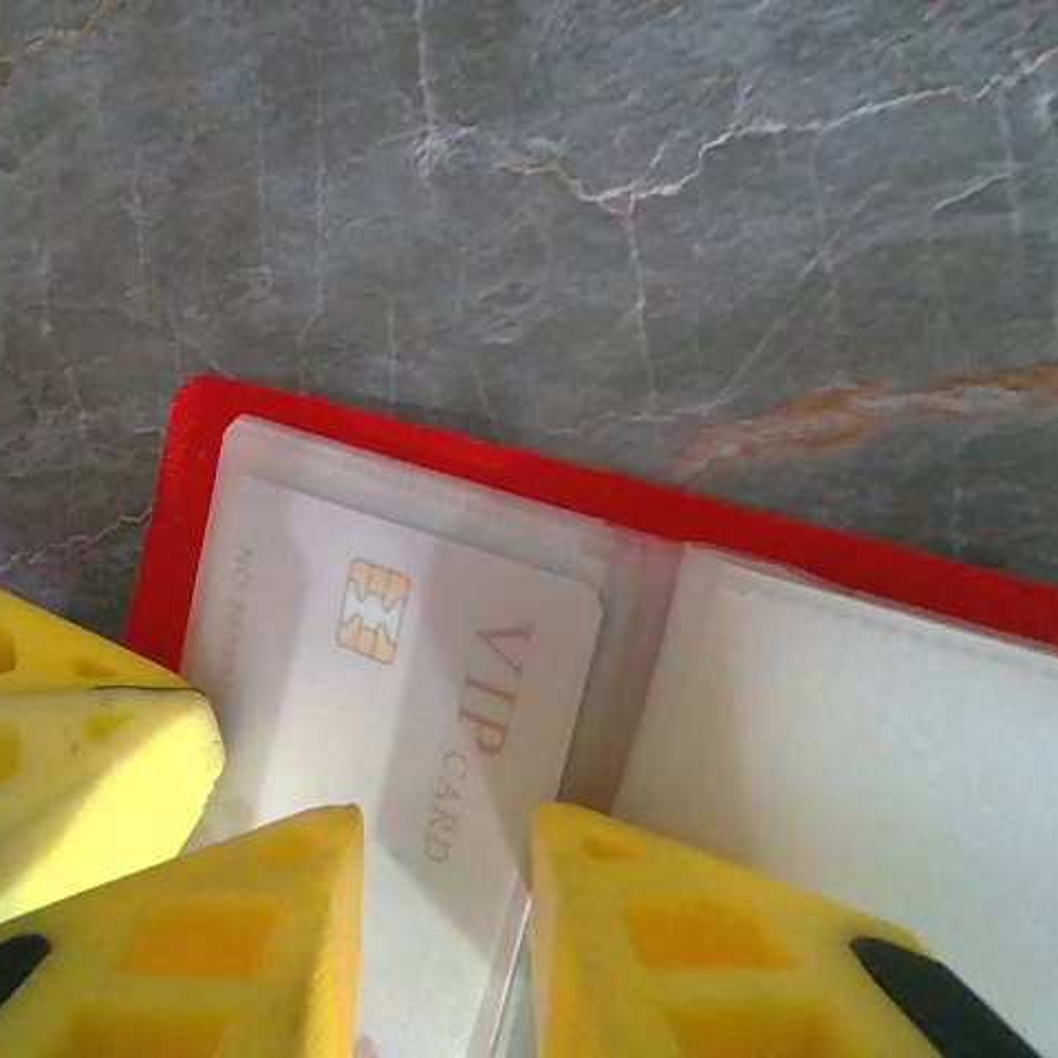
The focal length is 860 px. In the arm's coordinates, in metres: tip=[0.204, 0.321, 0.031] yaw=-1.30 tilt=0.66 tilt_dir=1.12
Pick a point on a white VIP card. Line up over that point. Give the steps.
White VIP card: at (435, 660)
Where the gripper would land: (479, 822)
Offset right in the image: about -0.006 m
Offset up in the image: about 0.018 m
Image right, in the arm's axes = (cos(yaw), sin(yaw)) = (cos(-1.30), sin(-1.30)) = (0.267, -0.964)
Image up, in the arm's axes = (-sin(yaw), cos(yaw)) = (0.964, 0.267)
Move = offset right * image right + offset up * image up = -0.006 * (0.267, -0.964) + 0.018 * (0.964, 0.267) = (0.016, 0.011) m
Goal = tip + move = (0.204, 0.321) + (0.016, 0.011) = (0.220, 0.332) m
Distance to move = sqrt(0.016^2 + 0.011^2) = 0.019 m
Lined up before moving (within 0.02 m)? 0.019 < 0.02, so yes
